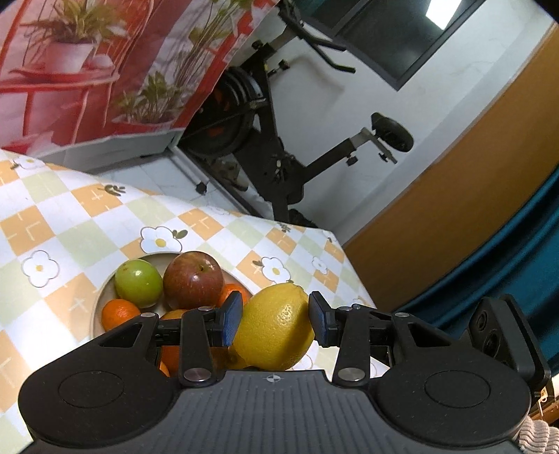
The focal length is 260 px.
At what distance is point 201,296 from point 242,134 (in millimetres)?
1074

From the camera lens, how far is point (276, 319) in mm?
150

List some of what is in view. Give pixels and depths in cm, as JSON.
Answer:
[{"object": "exercise bike", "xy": [266, 139], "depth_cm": 113.1}, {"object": "flower-print checked tablecloth", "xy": [87, 216], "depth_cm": 24.9}]

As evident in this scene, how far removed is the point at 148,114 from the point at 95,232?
2.620ft

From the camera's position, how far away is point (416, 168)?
1123 mm

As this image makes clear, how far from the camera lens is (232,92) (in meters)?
1.063

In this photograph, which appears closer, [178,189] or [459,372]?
[459,372]

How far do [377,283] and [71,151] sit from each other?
114.6cm

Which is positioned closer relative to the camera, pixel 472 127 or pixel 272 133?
pixel 472 127

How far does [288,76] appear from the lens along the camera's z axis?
4.029 feet

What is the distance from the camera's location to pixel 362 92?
1128 millimetres

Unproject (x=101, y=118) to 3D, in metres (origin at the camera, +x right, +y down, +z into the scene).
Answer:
(-0.563, -0.383, 0.652)

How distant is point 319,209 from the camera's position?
4.805 feet

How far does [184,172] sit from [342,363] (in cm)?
131.3

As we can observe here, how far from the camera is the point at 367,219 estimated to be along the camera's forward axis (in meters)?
1.274

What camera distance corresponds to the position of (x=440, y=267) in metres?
0.747

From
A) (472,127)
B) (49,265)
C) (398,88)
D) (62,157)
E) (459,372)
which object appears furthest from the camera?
(398,88)

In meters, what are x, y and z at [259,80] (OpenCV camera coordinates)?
(-0.066, -0.706, 1.031)
